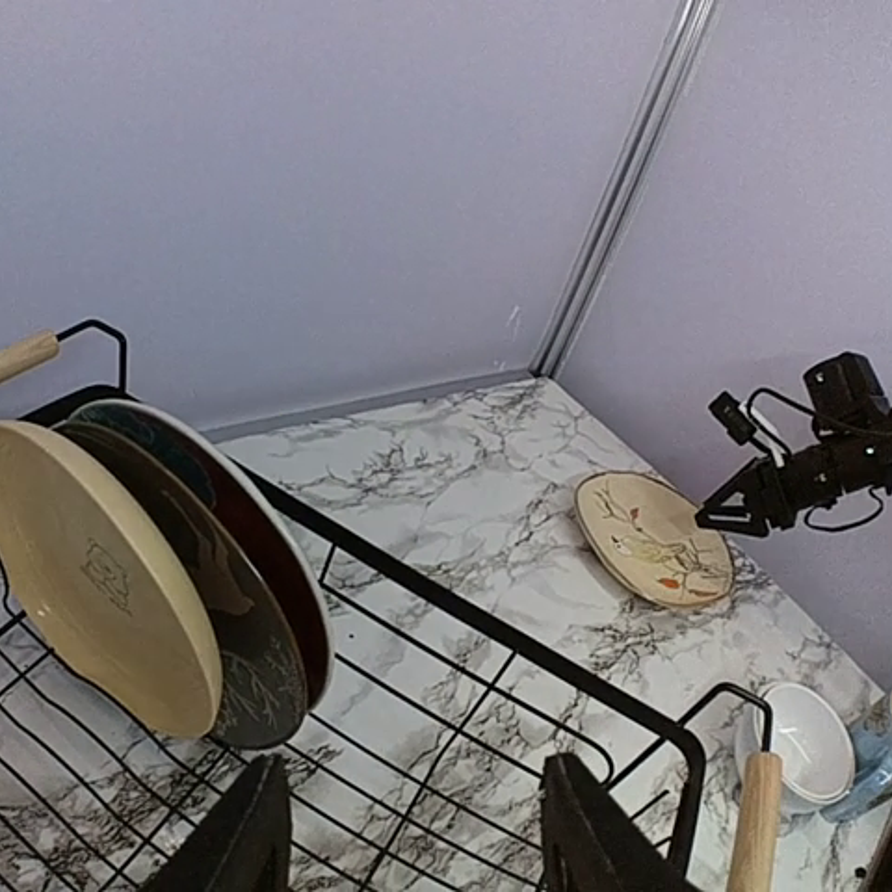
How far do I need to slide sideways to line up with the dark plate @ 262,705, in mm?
It's 79 mm left.

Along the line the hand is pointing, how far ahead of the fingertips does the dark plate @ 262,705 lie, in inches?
Close to 6.6 in.

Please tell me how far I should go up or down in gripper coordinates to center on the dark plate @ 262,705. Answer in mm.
Move 159 mm down.

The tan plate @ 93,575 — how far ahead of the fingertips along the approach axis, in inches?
Roughly 8.0 in ahead of the tips.

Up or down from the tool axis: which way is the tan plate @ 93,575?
Shift down.

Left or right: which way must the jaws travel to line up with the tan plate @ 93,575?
It's left for the tan plate @ 93,575.

